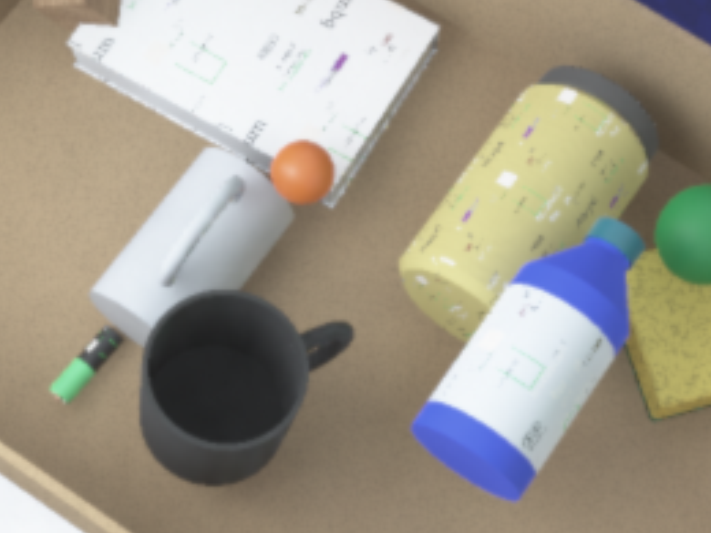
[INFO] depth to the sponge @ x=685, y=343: 815 mm
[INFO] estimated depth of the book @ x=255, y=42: 892 mm
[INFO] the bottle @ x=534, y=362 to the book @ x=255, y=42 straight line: 300 mm
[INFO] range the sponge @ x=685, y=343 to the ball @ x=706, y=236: 69 mm
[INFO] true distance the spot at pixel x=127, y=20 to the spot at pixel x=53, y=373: 223 mm
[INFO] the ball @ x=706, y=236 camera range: 782 mm
